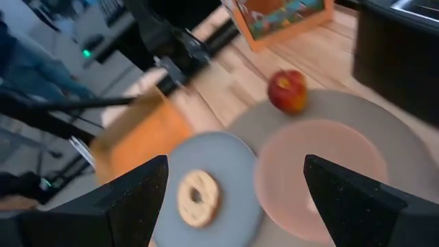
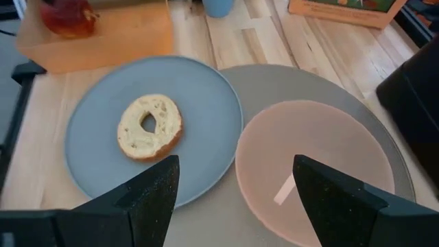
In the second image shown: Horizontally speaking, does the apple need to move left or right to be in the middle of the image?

Right

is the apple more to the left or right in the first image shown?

Right

